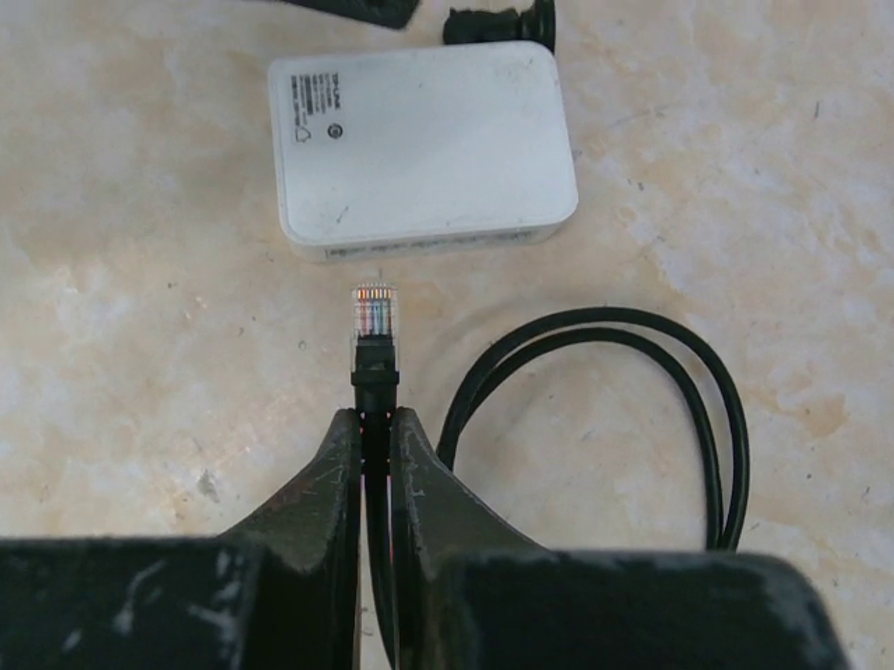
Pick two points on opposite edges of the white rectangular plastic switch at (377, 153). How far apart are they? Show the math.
Real size ≈ 10.2 cm
Edges: (275, 162), (567, 137)
Apparent size = √((567 − 275)² + (162 − 137)²) = 293 px
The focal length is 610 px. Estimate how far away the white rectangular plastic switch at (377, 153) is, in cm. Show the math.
Distance = focal length × real size ÷ apparent size = 610 × 10.2 ÷ 293 = 21.2 cm
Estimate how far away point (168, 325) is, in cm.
21.8
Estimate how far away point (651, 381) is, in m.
0.23
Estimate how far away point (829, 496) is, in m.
0.23
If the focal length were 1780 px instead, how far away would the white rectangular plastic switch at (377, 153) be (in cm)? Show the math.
Distance = focal length × real size ÷ apparent size = 1780 × 10.2 ÷ 293 = 62.0 cm
